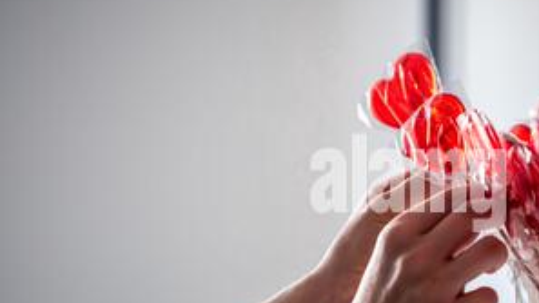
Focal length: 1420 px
Q1. Depth estimate for the red heart-shaped lollipop seen at [403, 89], please. Say it as you would aloud.
A1. One thousand one hundred sixteen millimetres

Q2. Please determine how far apart the spot at pixel [489, 253] and the red heart-shaped lollipop seen at [403, 89] are. Say it as you would aloud.
A2. Two hundred twelve millimetres

Q3. Say the depth of the spot at pixel [394, 273]. Say it as you would aloud.
A3. Nine hundred fifty-three millimetres

Q4. How far does the spot at pixel [412, 234] lie from the point of view of this shot? Say it as you would aloud.
A4. Nine hundred sixty-one millimetres

